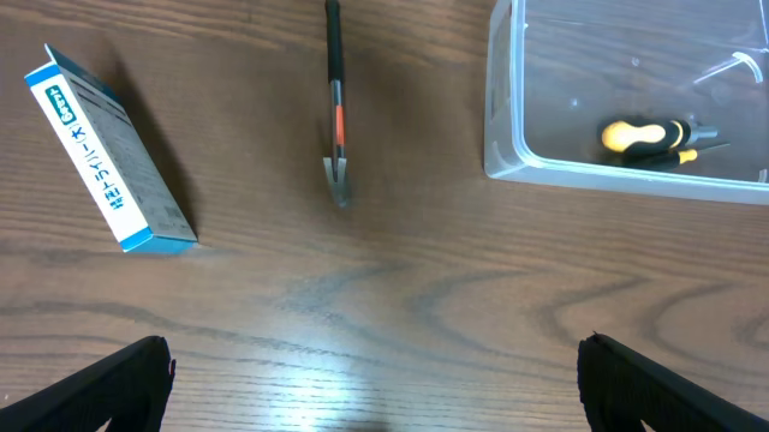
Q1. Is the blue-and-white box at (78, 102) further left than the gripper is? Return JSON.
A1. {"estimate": true}

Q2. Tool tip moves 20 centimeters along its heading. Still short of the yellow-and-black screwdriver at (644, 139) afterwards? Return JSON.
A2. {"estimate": true}

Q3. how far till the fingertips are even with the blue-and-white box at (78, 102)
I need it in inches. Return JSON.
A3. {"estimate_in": 7.3}

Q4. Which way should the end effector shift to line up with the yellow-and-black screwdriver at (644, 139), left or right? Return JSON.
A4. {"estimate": "right"}

